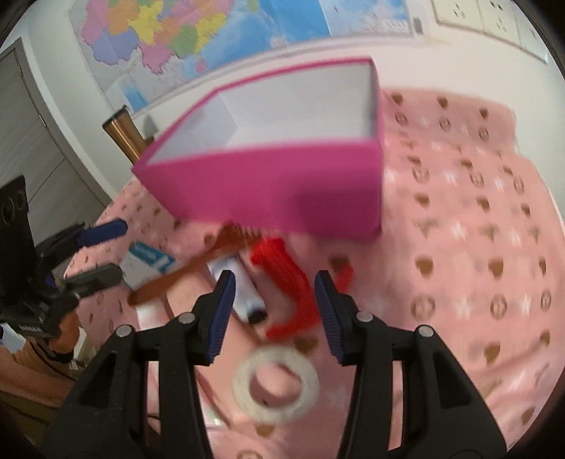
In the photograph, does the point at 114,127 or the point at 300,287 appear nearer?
the point at 300,287

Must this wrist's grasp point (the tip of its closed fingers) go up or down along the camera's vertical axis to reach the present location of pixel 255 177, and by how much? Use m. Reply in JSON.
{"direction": "up", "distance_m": 0.071}

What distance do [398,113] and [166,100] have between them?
0.543m

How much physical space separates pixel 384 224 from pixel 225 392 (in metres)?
0.203

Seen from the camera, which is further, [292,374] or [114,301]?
[114,301]

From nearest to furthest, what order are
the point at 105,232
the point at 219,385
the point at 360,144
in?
1. the point at 360,144
2. the point at 219,385
3. the point at 105,232

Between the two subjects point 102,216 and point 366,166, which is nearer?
point 366,166

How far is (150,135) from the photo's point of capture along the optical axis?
60.4 centimetres

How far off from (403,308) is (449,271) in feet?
0.176

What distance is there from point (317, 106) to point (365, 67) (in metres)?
0.110

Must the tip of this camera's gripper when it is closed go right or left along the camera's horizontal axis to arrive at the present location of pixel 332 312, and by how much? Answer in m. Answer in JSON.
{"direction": "right", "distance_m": 0.023}

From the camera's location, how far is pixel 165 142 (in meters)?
0.284

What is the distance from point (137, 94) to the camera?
471 millimetres

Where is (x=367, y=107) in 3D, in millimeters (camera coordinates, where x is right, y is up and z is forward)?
(150, 183, 292)

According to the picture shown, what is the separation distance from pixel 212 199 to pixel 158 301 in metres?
0.122

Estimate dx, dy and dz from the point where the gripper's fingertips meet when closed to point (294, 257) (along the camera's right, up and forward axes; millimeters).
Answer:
(18, 3, 72)

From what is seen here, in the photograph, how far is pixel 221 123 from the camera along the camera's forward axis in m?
0.384

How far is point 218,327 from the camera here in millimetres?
78

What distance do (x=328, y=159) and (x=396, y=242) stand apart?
4.03 inches

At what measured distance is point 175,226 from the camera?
297 mm

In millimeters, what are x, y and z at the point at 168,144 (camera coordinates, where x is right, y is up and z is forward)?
(-160, 118, 290)

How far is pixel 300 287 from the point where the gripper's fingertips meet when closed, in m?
0.040

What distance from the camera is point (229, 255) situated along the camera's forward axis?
205 mm

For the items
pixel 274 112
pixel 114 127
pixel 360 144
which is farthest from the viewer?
pixel 114 127

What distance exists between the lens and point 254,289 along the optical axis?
6.94 inches

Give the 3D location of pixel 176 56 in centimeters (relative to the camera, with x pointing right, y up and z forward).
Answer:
(-22.1, 37.3, 34.6)

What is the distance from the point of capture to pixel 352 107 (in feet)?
0.993
